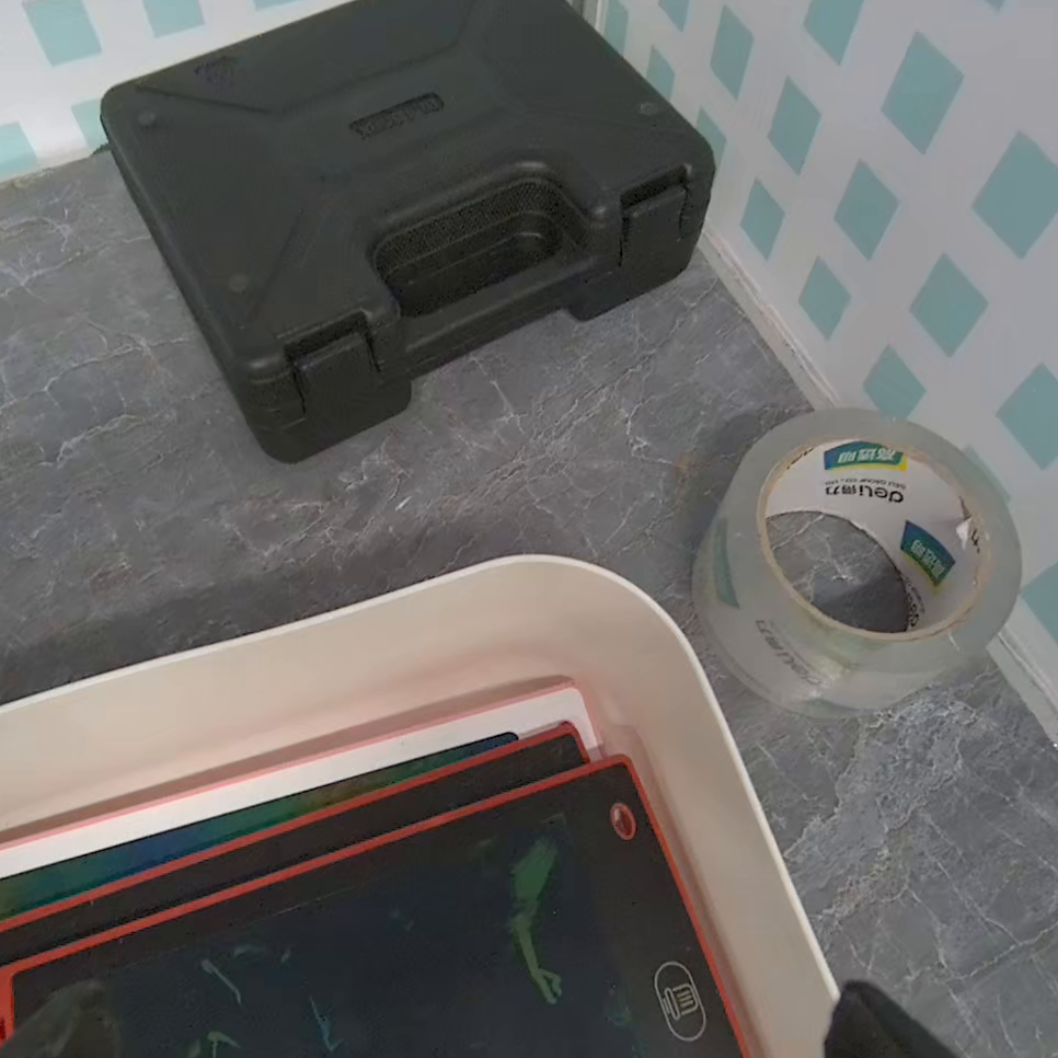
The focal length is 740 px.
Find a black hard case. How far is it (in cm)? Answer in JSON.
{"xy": [407, 172], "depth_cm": 32.2}
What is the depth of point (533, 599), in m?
0.24
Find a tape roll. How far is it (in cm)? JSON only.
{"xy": [853, 464], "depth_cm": 29.7}
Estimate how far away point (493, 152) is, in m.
0.33
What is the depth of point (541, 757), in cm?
26.0
